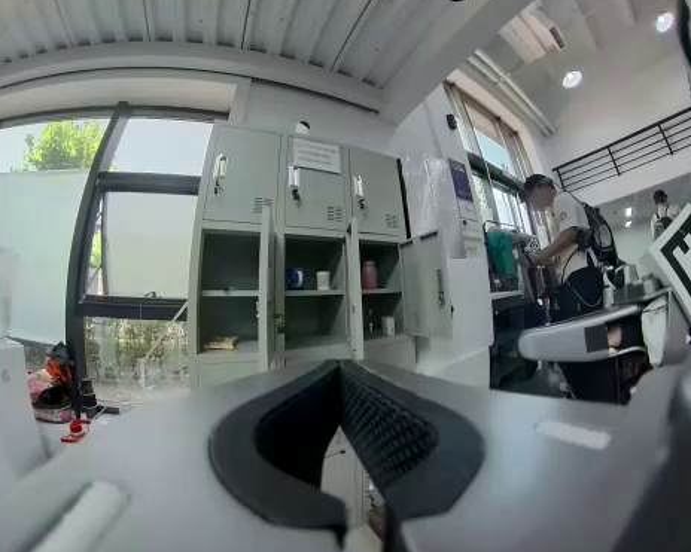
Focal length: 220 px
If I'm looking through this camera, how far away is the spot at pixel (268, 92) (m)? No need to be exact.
1.30
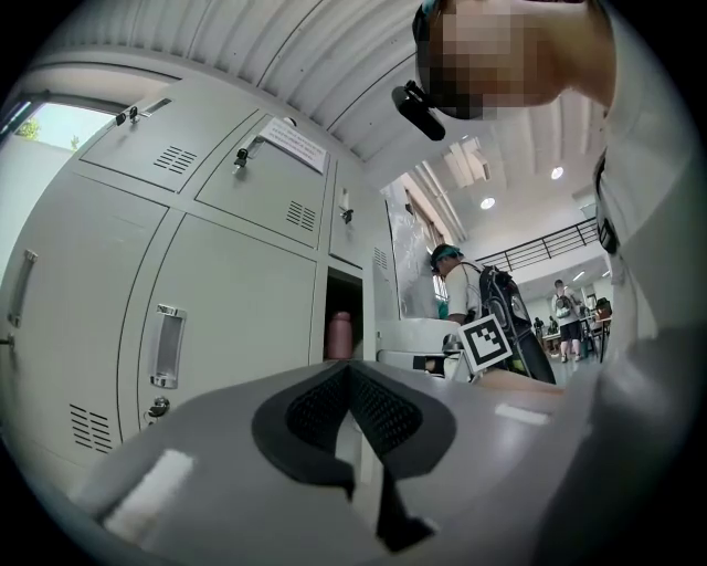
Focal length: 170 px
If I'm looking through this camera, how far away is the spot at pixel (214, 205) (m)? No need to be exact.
0.23
